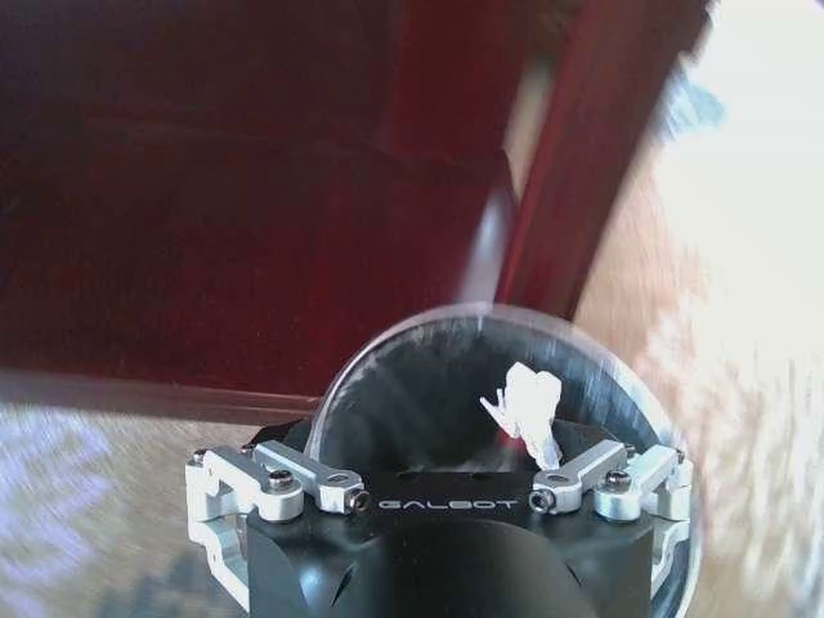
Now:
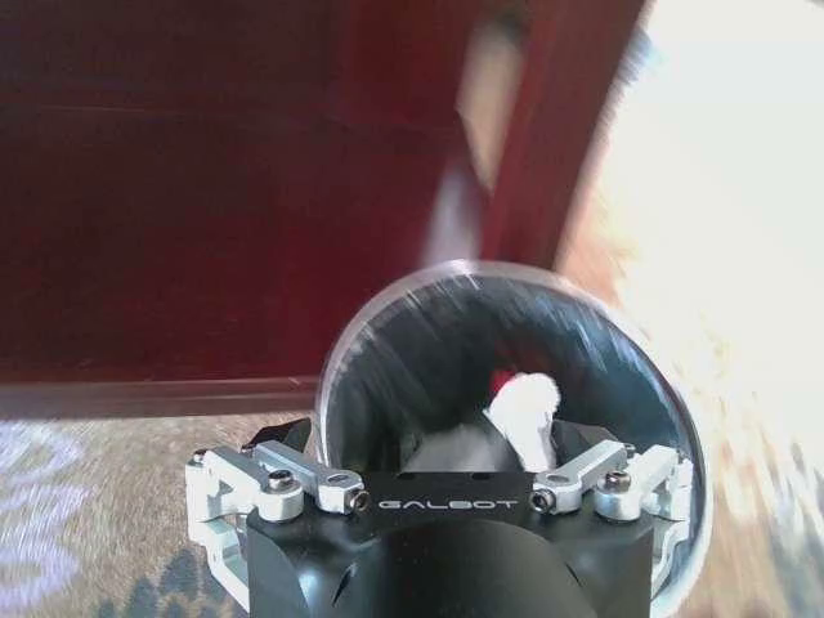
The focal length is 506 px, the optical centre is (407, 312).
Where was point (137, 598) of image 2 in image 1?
[143, 591]
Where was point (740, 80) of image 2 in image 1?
[805, 134]
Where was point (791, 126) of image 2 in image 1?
out of view
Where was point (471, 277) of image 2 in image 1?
[482, 316]
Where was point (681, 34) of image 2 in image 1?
[745, 84]
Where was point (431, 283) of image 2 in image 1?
[439, 318]
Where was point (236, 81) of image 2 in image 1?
[292, 110]
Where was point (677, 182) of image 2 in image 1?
[726, 234]
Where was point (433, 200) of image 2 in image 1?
[468, 234]
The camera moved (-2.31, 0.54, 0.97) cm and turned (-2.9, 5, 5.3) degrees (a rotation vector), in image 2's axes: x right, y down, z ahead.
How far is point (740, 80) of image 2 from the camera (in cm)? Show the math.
In image 1: (805, 134)
Lens distortion: small
Corrected for the turn = (805, 134) rotated by (2.9, -5, -5.3) degrees = (727, 84)
Parallax in x = 727 - 740 = -13 px
Pixels from centre = 727 - 407 = 320 px
Depth = (focal length * move right - pixels from centre * move ahead) / parallax = (506 * (-2.31) - 320 * 0.97) / (-13) = (-1168.86 - 310.4) / (-13) = -1479.26 / (-13) = 113.8 cm
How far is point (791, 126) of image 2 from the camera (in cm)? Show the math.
In image 1: out of view, so can't triangulate
Estimated depth: about 103.8 cm
